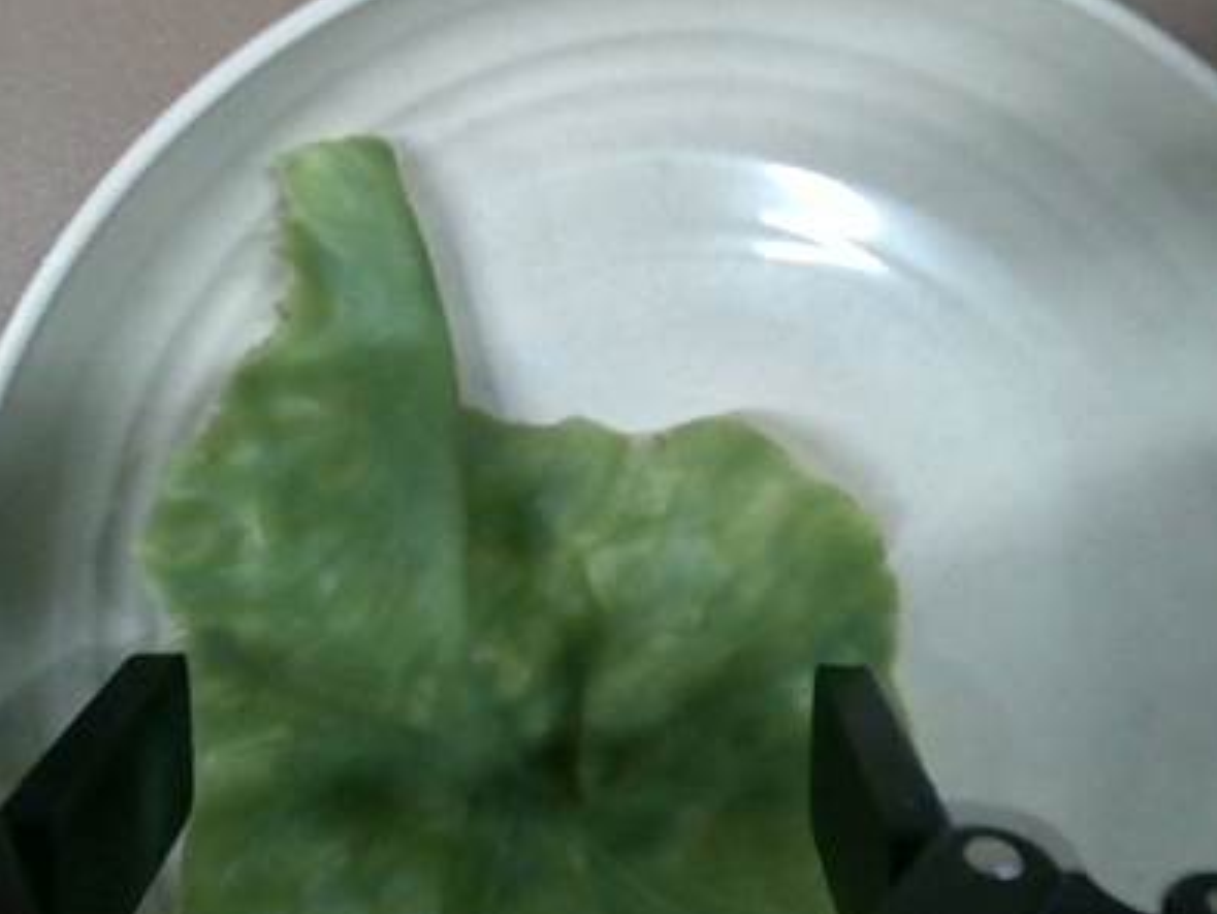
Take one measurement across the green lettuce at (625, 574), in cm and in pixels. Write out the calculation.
Real size ≈ 9.8 cm
Endpoints: (147, 574), (890, 574)
Size in pixels = 890 - 147 = 743 px
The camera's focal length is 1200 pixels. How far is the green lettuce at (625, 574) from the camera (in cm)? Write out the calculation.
Distance from the camera = focal length · real size / size in pixels = 1200 · 9.8 / 743 = 15.8 cm
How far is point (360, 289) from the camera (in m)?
0.158
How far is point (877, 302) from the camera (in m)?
0.170
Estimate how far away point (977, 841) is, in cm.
10.9
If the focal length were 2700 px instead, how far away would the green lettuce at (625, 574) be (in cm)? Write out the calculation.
Distance from the camera = focal length · real size / size in pixels = 2700 · 9.8 / 743 = 35.6 cm
